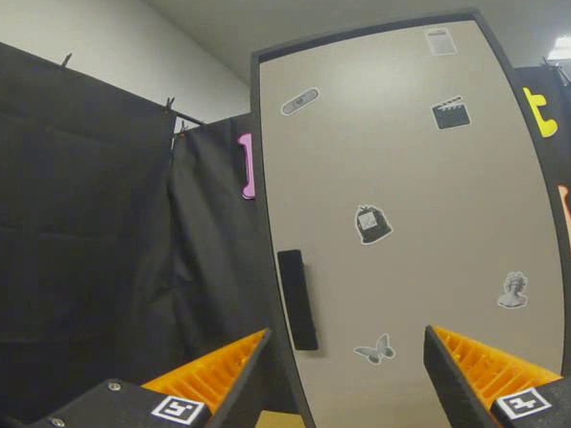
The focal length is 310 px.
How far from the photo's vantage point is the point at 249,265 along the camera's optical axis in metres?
1.163

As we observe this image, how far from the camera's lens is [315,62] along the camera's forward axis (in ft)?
1.286

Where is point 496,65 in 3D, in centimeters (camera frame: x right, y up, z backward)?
(25.2, 21.4, -28.4)

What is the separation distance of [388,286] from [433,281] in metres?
0.049

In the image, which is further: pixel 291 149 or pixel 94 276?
pixel 94 276

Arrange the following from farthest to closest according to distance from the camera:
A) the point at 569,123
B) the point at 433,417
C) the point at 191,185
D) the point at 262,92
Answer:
the point at 191,185, the point at 569,123, the point at 262,92, the point at 433,417

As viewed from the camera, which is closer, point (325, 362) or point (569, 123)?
point (325, 362)

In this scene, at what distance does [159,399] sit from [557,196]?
382 mm

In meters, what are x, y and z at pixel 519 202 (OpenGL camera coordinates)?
(0.246, 0.012, -0.267)

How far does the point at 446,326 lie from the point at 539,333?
113 millimetres

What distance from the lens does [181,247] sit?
1256mm

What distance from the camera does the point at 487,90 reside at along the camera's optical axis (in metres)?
0.289

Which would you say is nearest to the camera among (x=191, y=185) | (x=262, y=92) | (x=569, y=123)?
(x=262, y=92)

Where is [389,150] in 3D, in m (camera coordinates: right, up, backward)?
(0.116, 0.083, -0.335)

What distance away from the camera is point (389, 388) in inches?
11.90

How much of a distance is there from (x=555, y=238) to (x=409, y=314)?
190 millimetres

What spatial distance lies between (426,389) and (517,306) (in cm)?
15.2

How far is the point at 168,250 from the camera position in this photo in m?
1.243

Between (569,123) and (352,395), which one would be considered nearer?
(352,395)

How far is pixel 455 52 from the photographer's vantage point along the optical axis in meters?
0.309

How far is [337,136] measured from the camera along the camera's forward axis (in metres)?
0.364

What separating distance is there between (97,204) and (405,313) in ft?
3.527

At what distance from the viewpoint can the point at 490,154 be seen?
0.285 meters
